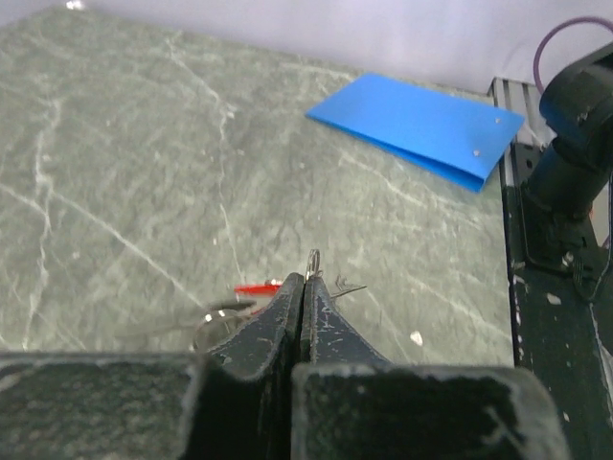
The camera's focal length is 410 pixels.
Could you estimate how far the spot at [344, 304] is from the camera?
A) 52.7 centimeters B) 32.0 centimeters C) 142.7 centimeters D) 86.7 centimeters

B

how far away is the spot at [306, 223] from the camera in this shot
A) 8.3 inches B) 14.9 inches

B

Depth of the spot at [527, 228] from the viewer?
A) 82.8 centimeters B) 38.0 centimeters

B

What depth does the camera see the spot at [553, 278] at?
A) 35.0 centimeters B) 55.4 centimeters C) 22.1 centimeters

A

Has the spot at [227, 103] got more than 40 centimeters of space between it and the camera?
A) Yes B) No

A

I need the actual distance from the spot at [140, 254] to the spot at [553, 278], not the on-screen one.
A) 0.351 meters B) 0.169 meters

A

